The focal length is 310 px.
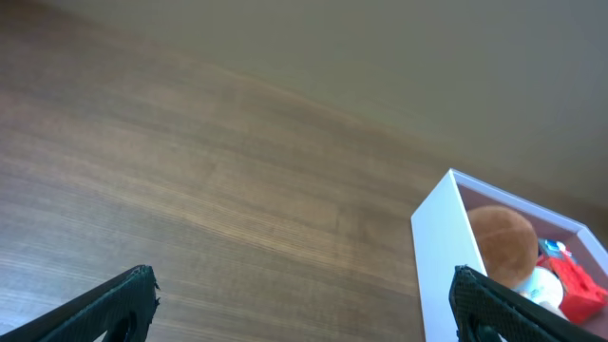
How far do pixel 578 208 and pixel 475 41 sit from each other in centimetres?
43.1

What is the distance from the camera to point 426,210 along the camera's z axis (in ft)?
1.287

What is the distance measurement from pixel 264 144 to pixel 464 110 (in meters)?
0.415

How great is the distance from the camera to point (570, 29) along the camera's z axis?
509mm

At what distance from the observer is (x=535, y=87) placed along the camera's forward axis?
568 mm

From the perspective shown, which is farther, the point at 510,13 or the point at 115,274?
the point at 510,13

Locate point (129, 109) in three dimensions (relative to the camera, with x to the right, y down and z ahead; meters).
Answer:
(-0.233, -0.082, 0.409)

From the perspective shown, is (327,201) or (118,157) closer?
(118,157)

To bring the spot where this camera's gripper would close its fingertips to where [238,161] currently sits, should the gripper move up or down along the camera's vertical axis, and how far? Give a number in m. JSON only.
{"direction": "up", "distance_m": 0.047}

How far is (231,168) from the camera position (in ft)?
1.264

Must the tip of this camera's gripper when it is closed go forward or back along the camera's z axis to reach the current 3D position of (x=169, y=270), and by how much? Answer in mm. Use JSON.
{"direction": "forward", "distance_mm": 165}

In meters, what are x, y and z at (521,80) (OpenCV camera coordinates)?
(0.400, -0.168, 0.563)

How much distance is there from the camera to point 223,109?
0.486 meters

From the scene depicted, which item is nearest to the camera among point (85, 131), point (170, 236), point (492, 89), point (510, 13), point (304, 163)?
point (170, 236)

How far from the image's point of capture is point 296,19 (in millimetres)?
547

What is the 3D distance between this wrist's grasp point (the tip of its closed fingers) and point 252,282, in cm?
19.9

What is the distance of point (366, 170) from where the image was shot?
0.486m

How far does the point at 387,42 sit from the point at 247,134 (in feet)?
1.012

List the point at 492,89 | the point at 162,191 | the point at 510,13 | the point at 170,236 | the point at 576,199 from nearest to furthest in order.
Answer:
the point at 170,236 < the point at 162,191 < the point at 510,13 < the point at 492,89 < the point at 576,199

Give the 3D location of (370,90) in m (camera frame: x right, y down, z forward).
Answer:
(0.129, -0.159, 0.606)

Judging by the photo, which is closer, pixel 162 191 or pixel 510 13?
pixel 162 191

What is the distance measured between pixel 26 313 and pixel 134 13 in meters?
0.551

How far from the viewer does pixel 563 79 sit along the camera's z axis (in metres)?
0.554

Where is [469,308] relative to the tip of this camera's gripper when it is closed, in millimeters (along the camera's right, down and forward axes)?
(47, 4, -11)

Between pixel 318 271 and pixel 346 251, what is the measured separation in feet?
0.155

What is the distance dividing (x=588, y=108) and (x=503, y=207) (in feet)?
1.321

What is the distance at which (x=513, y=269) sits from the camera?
0.319 metres
